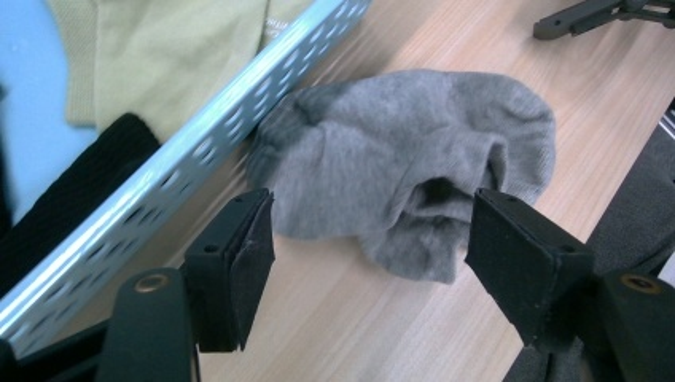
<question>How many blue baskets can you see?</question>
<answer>There is one blue basket.</answer>
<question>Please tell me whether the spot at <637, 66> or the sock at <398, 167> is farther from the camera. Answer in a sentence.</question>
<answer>The spot at <637, 66> is deeper.</answer>
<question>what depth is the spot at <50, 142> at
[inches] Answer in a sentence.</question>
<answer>It's about 5.8 in away.</answer>
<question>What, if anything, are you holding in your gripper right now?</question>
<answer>Nothing; the jaws are open.</answer>
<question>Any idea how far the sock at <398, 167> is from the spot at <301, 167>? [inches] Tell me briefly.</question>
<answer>Somewhere around 1.7 in.</answer>
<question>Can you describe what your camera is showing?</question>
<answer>My open black gripper is above a crumpled grey sock on a light wooden table, next to a light blue basket with yellowish and black fabric items in it.</answer>
